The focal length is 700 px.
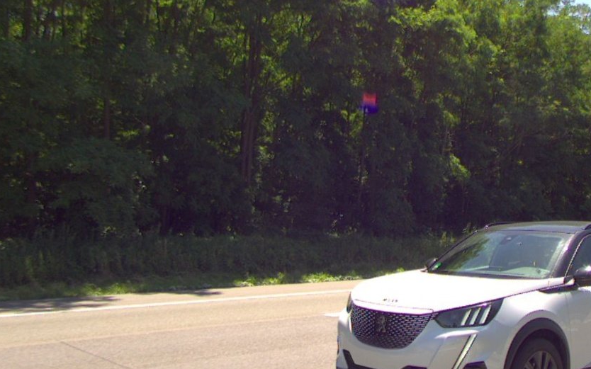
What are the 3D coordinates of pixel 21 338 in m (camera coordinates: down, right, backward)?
(1.98, -3.62, -9.57)

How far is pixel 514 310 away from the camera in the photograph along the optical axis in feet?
16.9

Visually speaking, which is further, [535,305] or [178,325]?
[178,325]

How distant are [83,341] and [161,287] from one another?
25.4 feet

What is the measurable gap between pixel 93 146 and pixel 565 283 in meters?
16.1

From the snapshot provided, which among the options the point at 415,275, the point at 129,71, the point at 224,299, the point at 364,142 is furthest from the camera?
the point at 364,142

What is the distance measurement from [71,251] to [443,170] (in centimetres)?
1883

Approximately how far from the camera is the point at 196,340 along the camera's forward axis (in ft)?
30.0

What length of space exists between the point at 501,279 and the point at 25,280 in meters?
14.5

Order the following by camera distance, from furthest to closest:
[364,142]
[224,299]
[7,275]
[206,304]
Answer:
[364,142] > [7,275] > [224,299] > [206,304]

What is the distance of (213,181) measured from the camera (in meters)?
24.4

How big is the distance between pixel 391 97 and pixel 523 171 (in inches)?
468

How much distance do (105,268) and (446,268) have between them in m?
13.5

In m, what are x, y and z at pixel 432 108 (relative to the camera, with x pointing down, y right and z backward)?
(-3.17, 6.02, -30.51)

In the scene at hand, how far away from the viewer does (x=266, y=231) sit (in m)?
26.2

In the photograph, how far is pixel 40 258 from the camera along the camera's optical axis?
57.7 feet

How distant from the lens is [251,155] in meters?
27.8

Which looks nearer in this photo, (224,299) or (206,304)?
(206,304)

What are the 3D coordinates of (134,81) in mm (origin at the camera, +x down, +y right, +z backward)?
(-3030, -4872, -22216)

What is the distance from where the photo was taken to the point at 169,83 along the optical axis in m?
20.9

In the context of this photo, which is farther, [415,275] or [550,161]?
[550,161]

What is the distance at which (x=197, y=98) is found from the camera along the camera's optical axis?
887 inches

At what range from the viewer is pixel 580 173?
121ft
